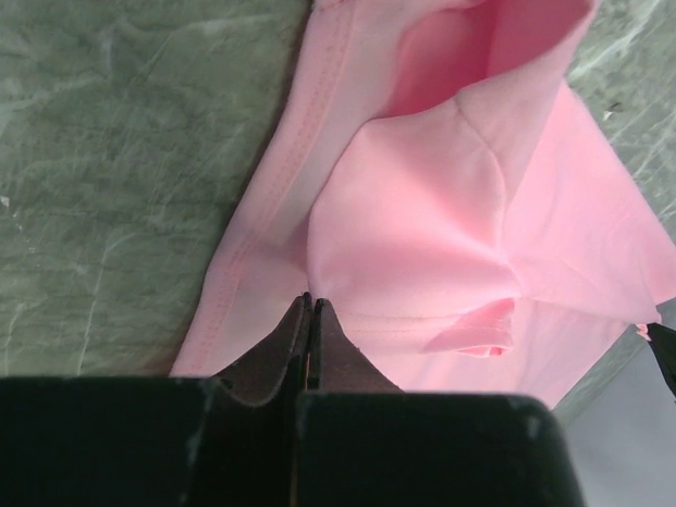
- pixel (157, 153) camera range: 13.2 cm.
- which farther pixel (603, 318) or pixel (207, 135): Pixel (603, 318).
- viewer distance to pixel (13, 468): 3.0 cm.
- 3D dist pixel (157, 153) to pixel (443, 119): 10.4 cm.
